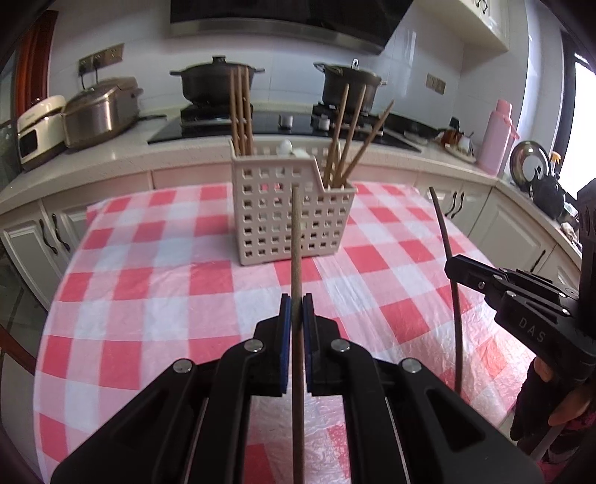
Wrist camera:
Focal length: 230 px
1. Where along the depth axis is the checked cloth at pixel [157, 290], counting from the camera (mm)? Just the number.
245
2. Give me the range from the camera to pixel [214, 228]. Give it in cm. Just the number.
35.5
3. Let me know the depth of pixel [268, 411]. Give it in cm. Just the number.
16.3
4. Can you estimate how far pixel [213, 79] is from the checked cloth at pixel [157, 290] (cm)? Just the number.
56.0
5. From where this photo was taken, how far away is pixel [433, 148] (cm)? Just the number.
81.0
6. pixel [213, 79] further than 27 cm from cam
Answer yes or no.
Yes
